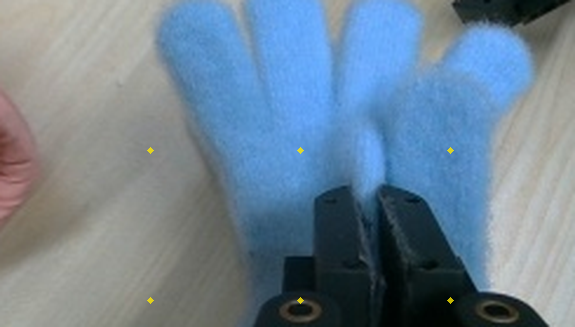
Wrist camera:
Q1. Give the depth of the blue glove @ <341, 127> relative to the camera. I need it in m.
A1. 0.12 meters

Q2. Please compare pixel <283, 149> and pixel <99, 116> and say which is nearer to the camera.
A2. Pixel <283, 149>

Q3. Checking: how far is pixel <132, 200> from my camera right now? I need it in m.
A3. 0.15 meters

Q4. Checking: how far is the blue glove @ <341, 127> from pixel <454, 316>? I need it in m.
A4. 0.06 meters

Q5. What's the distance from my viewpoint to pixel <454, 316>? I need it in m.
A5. 0.07 meters

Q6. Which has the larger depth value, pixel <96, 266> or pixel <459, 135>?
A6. Pixel <96, 266>

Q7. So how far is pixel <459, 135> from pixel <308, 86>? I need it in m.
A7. 0.04 meters

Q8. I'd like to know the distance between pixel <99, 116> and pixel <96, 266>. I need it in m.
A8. 0.05 meters

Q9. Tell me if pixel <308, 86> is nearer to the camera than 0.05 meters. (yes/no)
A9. No

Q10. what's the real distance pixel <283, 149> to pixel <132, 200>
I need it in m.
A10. 0.05 meters

